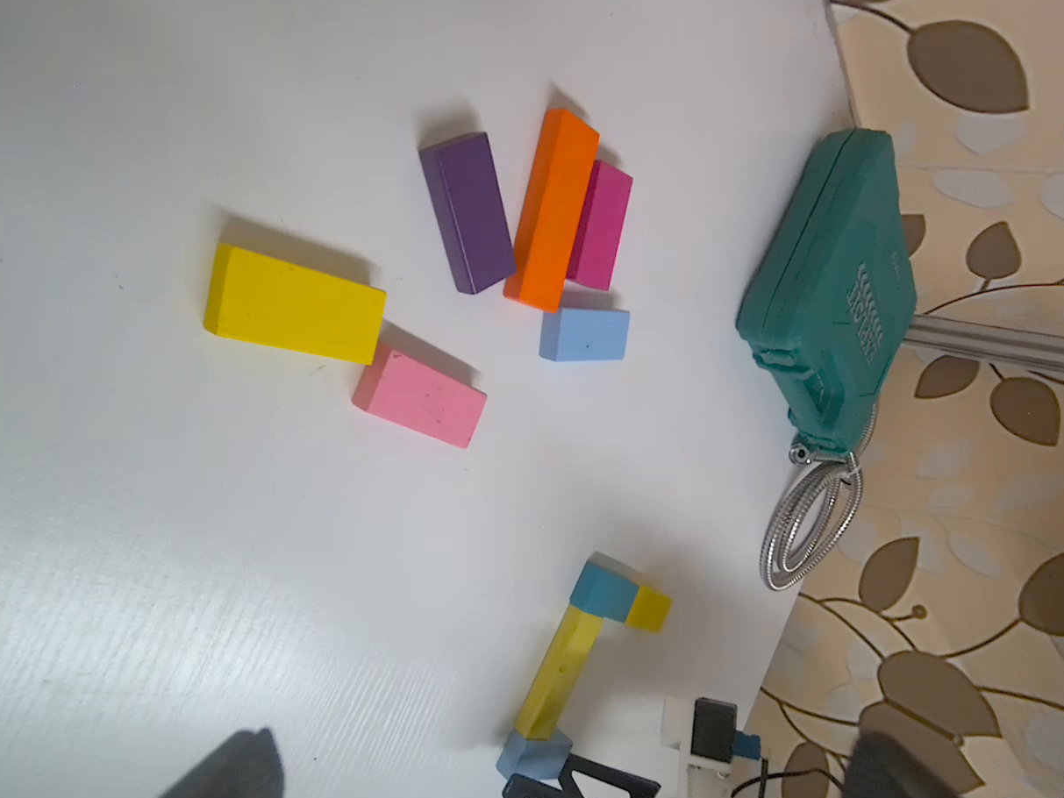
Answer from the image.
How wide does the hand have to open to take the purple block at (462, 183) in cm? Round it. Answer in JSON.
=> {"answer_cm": 3}
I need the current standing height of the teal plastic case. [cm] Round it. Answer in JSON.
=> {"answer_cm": 5}
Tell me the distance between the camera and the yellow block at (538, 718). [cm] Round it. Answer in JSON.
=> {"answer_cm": 41}
